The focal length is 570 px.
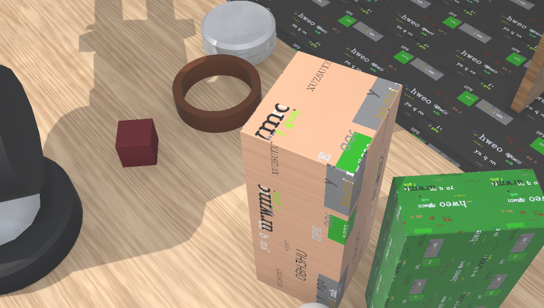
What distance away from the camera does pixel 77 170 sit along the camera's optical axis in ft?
1.840

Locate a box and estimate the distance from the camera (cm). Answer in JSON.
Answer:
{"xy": [316, 174], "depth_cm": 32.2}

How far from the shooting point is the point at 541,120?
180.0 cm

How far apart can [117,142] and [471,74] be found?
1646 millimetres

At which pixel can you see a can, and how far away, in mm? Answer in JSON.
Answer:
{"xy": [239, 31], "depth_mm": 629}

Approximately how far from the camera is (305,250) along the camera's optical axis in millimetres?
399

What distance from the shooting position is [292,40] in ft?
6.792

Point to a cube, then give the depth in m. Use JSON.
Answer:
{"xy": [136, 142], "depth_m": 0.537}

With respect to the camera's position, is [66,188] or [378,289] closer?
[378,289]

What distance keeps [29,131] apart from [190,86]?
209 mm

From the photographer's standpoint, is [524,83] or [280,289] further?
[524,83]

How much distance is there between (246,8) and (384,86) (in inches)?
13.70

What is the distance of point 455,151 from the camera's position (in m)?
1.734

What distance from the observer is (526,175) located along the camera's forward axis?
335mm

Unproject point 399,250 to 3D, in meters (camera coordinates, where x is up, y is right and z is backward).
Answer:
(-0.056, 0.075, -0.331)

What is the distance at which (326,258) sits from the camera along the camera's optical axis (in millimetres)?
392

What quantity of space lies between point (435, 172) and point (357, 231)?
0.577 feet

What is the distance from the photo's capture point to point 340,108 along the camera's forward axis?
335 mm

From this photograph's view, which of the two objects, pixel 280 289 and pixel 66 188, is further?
pixel 66 188

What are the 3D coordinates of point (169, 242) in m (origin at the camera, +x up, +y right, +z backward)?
(-0.080, -0.092, -0.508)
